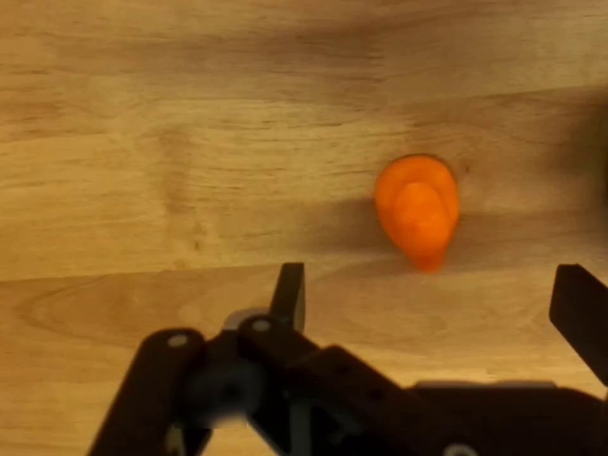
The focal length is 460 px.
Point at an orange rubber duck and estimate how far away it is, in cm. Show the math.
Pixel: (417, 190)
Edge pixels: (379, 221), (458, 206)
Size in pixels = sqrt((458 - 379)^2 + (221 - 206)^2) = 80 px
Actual size: about 3.5 cm
Distance from the camera = focal length * actual size / size in pixels = 460 * 3.5 / 80 = 20.1 cm
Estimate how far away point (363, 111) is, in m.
0.208
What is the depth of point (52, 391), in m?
0.297
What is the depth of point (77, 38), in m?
0.204
